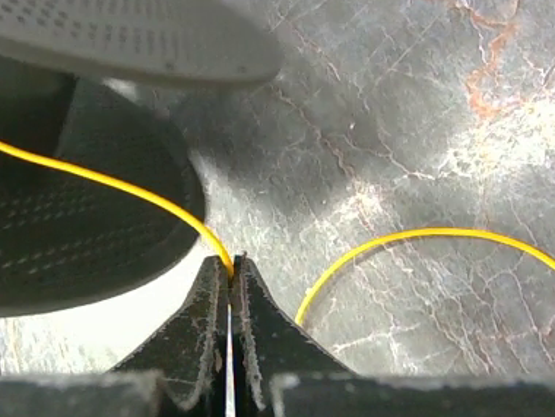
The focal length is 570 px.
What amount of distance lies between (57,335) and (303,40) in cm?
19.9

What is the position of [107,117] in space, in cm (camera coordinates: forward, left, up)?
(22.6, 6.9, 3.7)

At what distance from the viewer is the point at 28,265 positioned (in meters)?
0.145

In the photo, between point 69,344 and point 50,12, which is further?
point 69,344

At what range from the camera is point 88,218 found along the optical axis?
6.84 inches

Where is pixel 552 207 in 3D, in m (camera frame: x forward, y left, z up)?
(0.172, -0.080, 0.000)

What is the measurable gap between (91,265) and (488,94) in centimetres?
13.3

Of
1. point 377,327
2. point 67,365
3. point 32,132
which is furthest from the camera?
point 67,365

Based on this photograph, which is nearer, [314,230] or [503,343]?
[503,343]

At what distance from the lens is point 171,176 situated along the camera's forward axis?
21.8 cm

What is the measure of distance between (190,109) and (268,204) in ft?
0.208

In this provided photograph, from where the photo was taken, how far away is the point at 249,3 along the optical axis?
24.4 cm

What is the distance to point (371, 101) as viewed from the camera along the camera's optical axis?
0.207m

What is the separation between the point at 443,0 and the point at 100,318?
0.208 m

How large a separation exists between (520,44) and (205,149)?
0.426 ft

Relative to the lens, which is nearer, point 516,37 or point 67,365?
point 516,37

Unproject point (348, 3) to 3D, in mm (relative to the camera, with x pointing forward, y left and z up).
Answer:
(216, -26, 77)

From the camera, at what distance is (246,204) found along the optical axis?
0.235 metres

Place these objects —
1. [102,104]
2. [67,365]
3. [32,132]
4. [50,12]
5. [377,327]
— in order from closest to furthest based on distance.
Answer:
[50,12]
[32,132]
[377,327]
[102,104]
[67,365]

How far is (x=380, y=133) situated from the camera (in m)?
0.204

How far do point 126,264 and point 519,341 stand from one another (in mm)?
118

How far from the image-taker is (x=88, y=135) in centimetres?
20.9

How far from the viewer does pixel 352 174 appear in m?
0.209
